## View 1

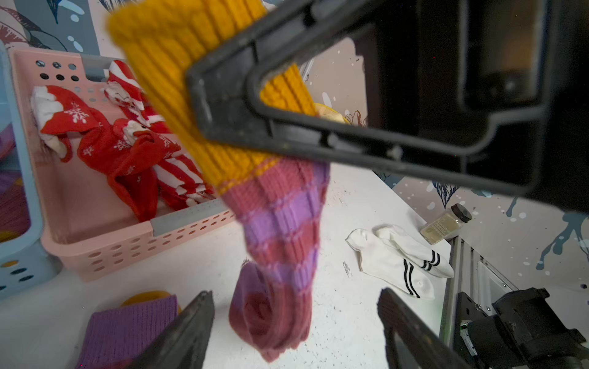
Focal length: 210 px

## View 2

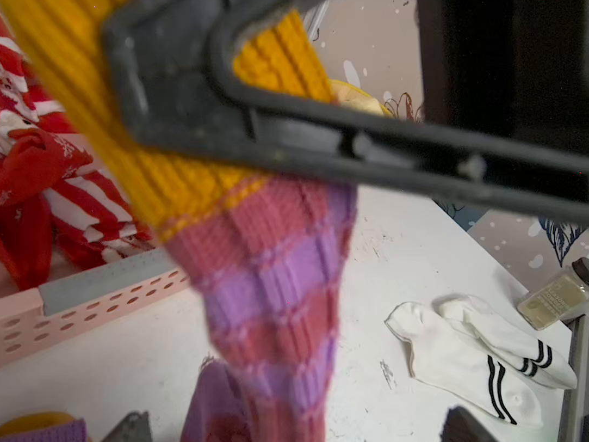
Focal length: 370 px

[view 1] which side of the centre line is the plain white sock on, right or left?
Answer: Right.
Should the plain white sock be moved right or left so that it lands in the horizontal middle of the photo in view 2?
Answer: Left.
